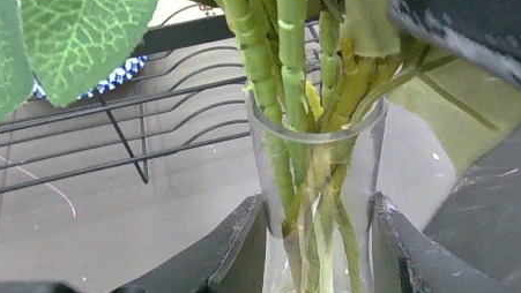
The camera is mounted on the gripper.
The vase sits 2 cm from the gripper's fingertips.
